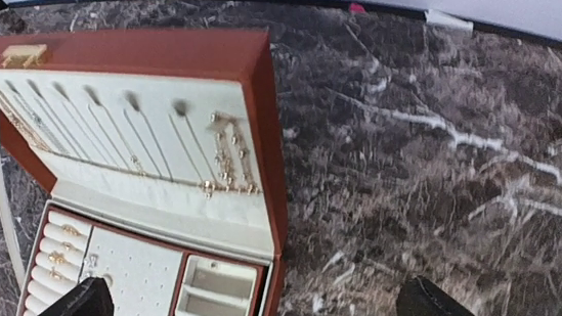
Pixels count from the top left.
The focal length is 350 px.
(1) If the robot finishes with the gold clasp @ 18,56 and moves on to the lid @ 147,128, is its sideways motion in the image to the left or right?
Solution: right
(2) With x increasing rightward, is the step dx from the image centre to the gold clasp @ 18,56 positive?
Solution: no
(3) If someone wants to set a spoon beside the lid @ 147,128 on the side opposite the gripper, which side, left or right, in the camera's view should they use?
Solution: left
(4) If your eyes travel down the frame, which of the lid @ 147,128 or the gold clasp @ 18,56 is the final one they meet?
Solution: the lid
